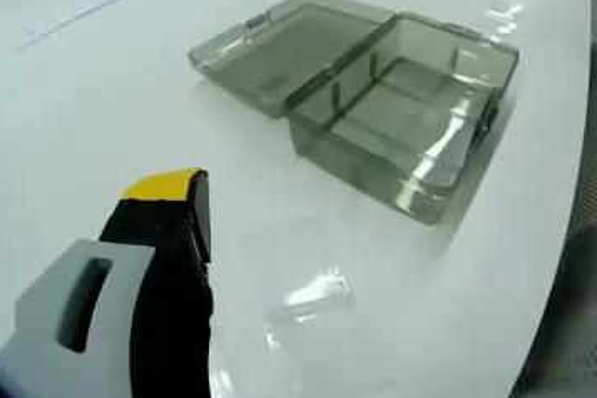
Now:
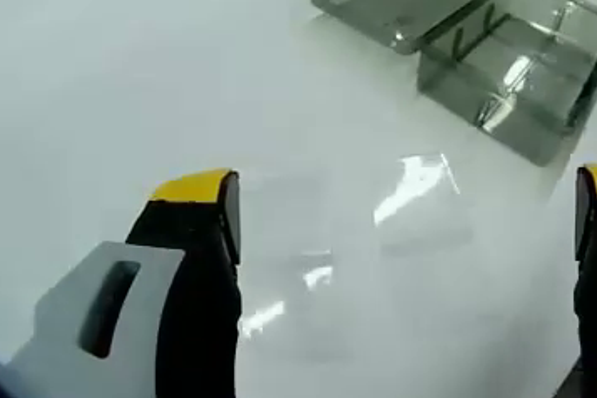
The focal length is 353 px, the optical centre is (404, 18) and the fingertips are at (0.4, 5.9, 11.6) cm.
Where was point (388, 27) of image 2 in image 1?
[261, 91]
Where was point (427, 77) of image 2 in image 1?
[304, 139]
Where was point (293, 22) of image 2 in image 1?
[177, 88]
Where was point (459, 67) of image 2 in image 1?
[338, 125]
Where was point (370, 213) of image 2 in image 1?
[250, 282]
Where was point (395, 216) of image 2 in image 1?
[276, 285]
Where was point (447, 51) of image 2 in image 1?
[319, 111]
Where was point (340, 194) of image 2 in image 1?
[221, 264]
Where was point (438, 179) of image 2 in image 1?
[317, 248]
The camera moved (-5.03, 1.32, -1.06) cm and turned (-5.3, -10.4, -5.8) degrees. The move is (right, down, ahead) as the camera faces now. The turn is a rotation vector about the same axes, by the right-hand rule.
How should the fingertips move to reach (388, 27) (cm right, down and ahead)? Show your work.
In image 1: (261, 91)
Lens distortion: too large to triangulate
Depth by eye: about 27.0 cm
Right of the camera = (x - centre x) * depth / focal length = (388 - 404) * 27.0 / 353 = -1.2 cm
Down from the camera = (y - centre y) * depth / focal length = (27 - 18) * 27.0 / 353 = 0.7 cm
From the fingertips = (right, down, depth) - fingertips = (-1.2, 0.7, 27.0) - (0.4, 5.9, 11.6) = (-1.6, -5.2, 15.4) cm
Would closing now pinch that exact spot? no
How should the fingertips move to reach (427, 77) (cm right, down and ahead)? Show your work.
In image 1: (304, 139)
Lens distortion: too large to triangulate
Depth by eye: about 24.1 cm
Right of the camera = (x - centre x) * depth / focal length = (427 - 404) * 24.1 / 353 = 1.6 cm
Down from the camera = (y - centre y) * depth / focal length = (77 - 18) * 24.1 / 353 = 4.0 cm
From the fingertips = (right, down, depth) - fingertips = (1.6, 4.0, 24.1) - (0.4, 5.9, 11.6) = (1.2, -1.9, 12.5) cm
Would closing now pinch that exact spot? no
